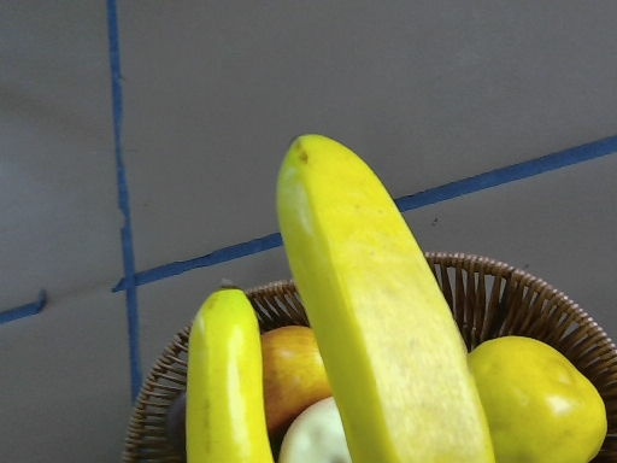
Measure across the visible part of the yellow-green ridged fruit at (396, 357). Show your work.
Actual span ≈ 3.3 cm
Opposite edges: (329, 375), (461, 340)
Span in pixels = √((461 - 329)² + (375 - 340)²) = 137 px
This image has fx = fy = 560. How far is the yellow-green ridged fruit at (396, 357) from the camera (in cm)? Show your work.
Depth = focal length · actual span / span in pixels = 560 · 3.3 / 137 = 13.5 cm
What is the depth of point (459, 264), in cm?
30.4
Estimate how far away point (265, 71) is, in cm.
42.0
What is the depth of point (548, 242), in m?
0.336
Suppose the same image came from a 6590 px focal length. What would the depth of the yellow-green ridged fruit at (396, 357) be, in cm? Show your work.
Depth = focal length · actual span / span in pixels = 6590 · 3.3 / 137 = 158.7 cm
